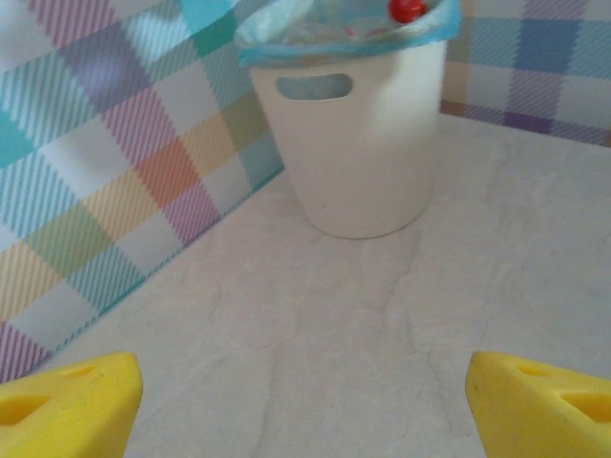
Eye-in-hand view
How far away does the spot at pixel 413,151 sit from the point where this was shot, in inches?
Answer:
~19.2 inches.
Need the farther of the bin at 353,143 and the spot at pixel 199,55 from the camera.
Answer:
The spot at pixel 199,55.
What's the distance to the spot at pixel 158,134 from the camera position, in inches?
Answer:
~22.7 inches.
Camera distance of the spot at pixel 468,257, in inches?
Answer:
~20.3 inches.
